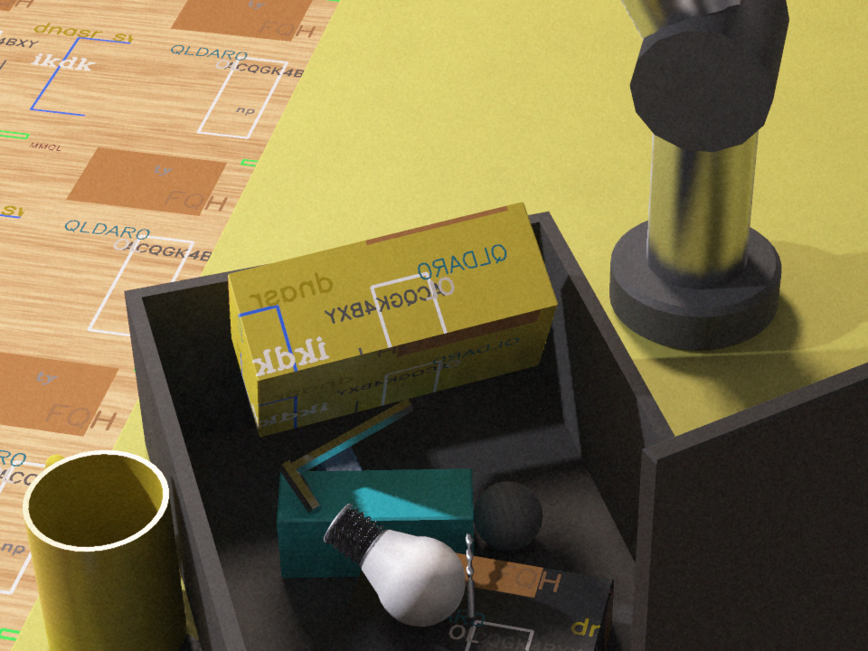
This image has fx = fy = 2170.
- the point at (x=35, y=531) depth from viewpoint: 114 cm
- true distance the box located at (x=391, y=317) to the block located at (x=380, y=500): 12 cm
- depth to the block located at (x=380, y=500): 122 cm
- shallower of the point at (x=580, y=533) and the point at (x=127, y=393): The point at (x=580, y=533)
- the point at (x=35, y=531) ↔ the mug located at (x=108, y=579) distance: 5 cm
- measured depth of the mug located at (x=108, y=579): 114 cm
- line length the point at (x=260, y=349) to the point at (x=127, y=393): 122 cm
